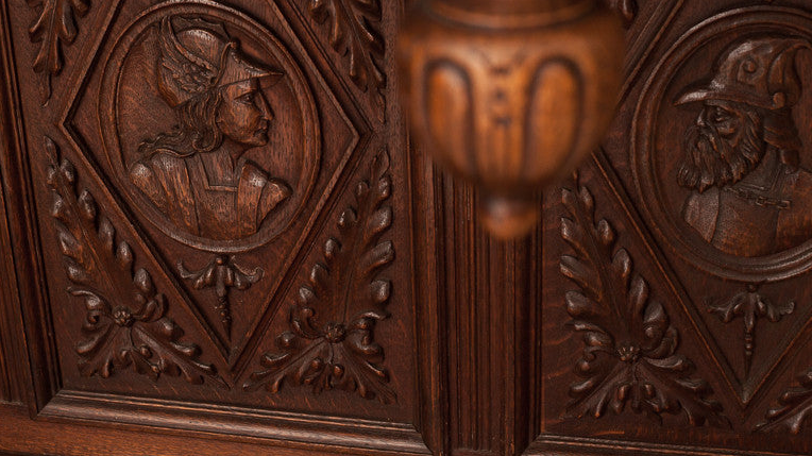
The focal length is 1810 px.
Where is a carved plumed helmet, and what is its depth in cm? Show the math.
Location: (200, 61)
Edge pixels: (157, 53), (280, 73)
Apparent size = √((280 - 157)² + (73 - 53)²) = 125 px
Real size ≈ 7.2 cm
Depth = focal length × real size / apparent size = 1810 × 7.2 / 125 = 104.3 cm
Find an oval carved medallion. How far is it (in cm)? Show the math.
Location: (208, 124)
Edge pixels: (159, 5), (257, 246)
Apparent size = √((257 - 159)² + (246 - 5)²) = 260 px
Real size ≈ 15.3 cm
Depth = focal length × real size / apparent size = 1810 × 15.3 / 260 = 106.5 cm
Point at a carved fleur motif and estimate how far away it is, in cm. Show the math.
Location: (341, 305)
Edge pixels: (314, 390), (386, 152)
Apparent size = √((386 - 314)² + (390 - 152)²) = 249 px
Real size ≈ 14.9 cm
Depth = focal length × real size / apparent size = 1810 × 14.9 / 249 = 108.3 cm
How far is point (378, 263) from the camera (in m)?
1.06
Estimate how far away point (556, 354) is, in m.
1.06
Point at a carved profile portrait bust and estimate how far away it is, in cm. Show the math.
Location: (209, 133)
Edge pixels: (197, 20), (220, 237)
Apparent size = √((220 - 197)² + (237 - 20)²) = 218 px
Real size ≈ 12.9 cm
Depth = focal length × real size / apparent size = 1810 × 12.9 / 218 = 107.1 cm
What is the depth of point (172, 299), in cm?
111.2
